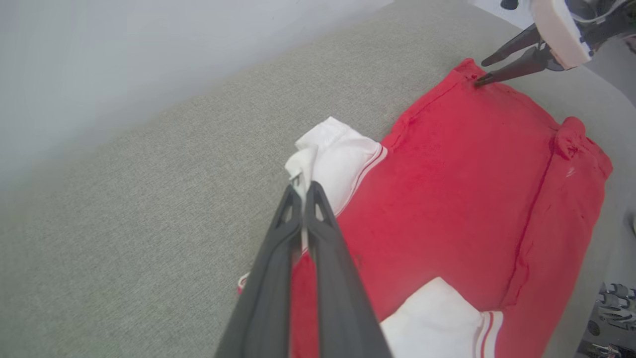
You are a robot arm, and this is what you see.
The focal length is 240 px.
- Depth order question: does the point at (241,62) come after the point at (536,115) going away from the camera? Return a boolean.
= true
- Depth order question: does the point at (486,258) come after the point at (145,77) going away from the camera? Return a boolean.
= false
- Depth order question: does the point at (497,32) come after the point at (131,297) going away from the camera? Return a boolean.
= true
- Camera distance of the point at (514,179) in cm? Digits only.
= 28.3
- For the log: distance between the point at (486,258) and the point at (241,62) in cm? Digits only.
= 54.8
